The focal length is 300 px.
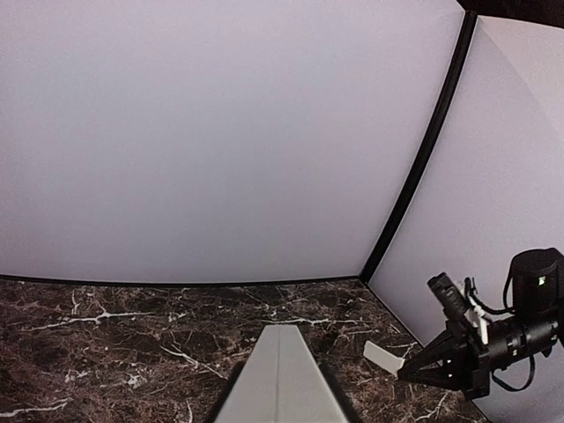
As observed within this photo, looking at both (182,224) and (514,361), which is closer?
(514,361)

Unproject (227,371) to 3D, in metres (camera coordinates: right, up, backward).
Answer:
(-0.087, -0.295, -0.506)

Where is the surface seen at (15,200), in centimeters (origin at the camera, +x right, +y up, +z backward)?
(-51.3, 2.4, -44.5)

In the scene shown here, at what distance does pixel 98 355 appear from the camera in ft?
1.412

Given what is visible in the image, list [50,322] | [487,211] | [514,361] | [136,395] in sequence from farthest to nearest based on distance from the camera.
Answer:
1. [487,211]
2. [50,322]
3. [136,395]
4. [514,361]

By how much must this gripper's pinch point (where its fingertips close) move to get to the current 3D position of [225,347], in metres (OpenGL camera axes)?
(-0.101, -0.213, -0.463)

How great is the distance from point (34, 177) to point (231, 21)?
0.473m

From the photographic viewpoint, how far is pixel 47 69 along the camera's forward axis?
0.377 m

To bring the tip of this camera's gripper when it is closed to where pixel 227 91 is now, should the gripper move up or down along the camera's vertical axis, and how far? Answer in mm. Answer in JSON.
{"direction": "up", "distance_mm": 287}

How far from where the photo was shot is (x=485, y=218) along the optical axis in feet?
2.169

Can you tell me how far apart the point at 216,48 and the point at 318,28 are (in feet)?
0.726

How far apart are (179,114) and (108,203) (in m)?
0.226

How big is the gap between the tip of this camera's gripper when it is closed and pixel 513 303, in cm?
31.8

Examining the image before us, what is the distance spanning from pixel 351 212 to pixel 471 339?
0.597m

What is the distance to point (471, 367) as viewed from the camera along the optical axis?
0.838 feet

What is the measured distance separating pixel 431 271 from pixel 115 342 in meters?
0.825

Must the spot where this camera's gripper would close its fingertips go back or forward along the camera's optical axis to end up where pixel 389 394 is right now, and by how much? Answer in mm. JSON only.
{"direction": "back", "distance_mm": 27}

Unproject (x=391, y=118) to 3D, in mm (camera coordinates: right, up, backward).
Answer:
(311, 251, -740)

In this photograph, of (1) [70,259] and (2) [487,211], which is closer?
(1) [70,259]

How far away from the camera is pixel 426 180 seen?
2.759 feet

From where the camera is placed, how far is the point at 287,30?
0.526 metres

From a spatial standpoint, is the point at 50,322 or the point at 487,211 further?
the point at 487,211

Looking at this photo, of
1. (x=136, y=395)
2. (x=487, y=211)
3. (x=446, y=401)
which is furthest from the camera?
(x=487, y=211)

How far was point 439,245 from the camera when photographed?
78.3 cm

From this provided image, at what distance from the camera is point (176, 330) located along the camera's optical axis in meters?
0.553

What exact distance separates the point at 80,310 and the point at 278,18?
0.697 m

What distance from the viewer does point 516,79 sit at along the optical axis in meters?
0.563
